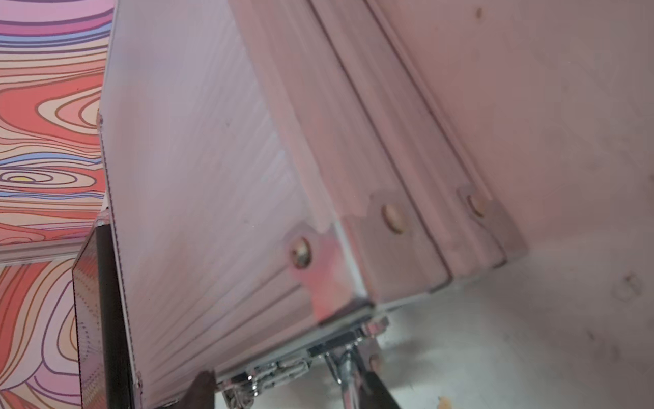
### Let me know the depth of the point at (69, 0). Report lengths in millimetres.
around 343 millimetres

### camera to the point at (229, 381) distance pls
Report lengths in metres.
around 0.115 metres

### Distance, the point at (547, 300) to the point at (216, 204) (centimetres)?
around 9.6 centimetres

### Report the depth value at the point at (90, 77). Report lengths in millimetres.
around 432 millimetres

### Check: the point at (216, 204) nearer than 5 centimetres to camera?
no

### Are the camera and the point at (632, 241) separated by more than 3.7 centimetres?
yes

